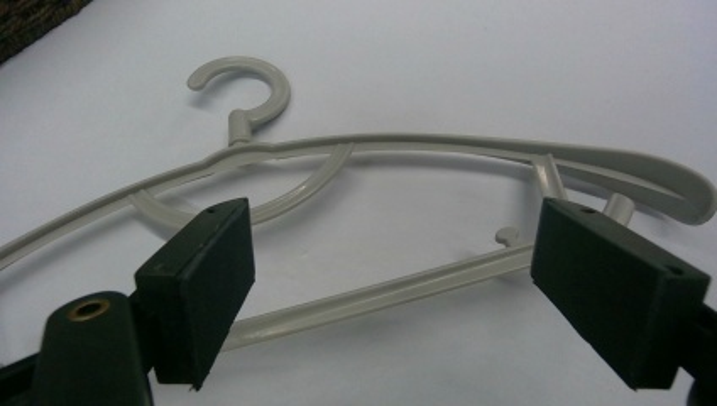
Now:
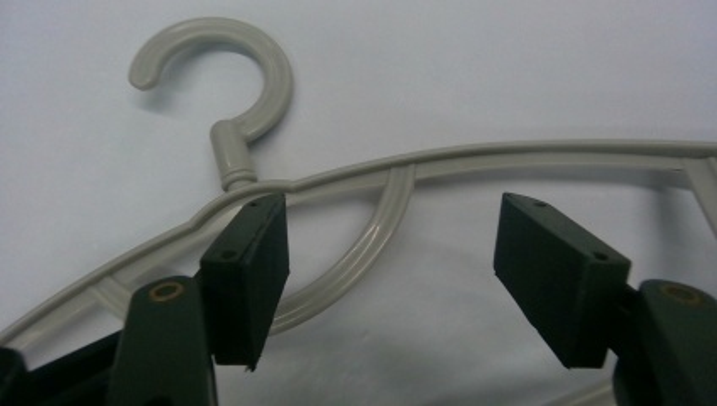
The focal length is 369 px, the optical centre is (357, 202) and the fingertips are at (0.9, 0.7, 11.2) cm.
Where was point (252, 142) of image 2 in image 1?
[255, 129]
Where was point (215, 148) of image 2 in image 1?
[229, 124]
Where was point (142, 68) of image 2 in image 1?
[197, 77]
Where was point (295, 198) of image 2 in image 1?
[272, 157]
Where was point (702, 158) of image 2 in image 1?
[544, 154]
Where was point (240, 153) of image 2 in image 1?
[245, 129]
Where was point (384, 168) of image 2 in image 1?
[333, 143]
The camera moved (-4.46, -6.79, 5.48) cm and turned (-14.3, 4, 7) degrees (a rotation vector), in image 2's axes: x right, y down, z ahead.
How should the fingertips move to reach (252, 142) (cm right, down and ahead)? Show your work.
In image 1: (255, 129)
Lens distortion: small
With the camera's turn undone = (255, 129) rotated by (14.3, -4, -7) degrees = (202, 40)
Shift in y = 40 - 142 = -102 px
Pixels from centre = 40 - 202 = -162 px
Depth = (focal length * move down - pixels from centre * move ahead) / shift = (369 * (-6.79) - (-162) * 5.48) / (-102) = (-2505.51 - (-887.76)) / (-102) = -1617.75 / (-102) = 15.9 cm
Right of the camera = (x - centre x) * depth / focal length = (252 - 357) * 15.9 / 369 = -4.5 cm
Down from the camera = (y - centre y) * depth / focal length = (142 - 202) * 15.9 / 369 = -2.6 cm
From the fingertips = (right, down, depth) - fingertips = (-4.5, -2.6, 15.9) - (0.9, 0.7, 11.2) = (-5.4, -3.3, 4.7) cm
Would the fingertips close on that exact spot? no
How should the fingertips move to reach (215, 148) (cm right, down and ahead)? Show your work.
In image 1: (229, 124)
Lens distortion: small
With the camera's turn undone = (229, 124) rotated by (14.3, -4, -7) degrees = (171, 37)
Shift in y = 37 - 148 = -111 px
Pixels from centre = 37 - 202 = -165 px
Depth = (focal length * move down - pixels from centre * move ahead) / shift = (369 * (-6.79) - (-165) * 5.48) / (-111) = (-2505.51 - (-904.2)) / (-111) = -1601.31 / (-111) = 14.4 cm
Right of the camera = (x - centre x) * depth / focal length = (215 - 357) * 14.4 / 369 = -5.5 cm
Down from the camera = (y - centre y) * depth / focal length = (148 - 202) * 14.4 / 369 = -2.1 cm
From the fingertips = (right, down, depth) - fingertips = (-5.5, -2.1, 14.4) - (0.9, 0.7, 11.2) = (-6.4, -2.8, 3.2) cm
Would the fingertips close on that exact spot? no
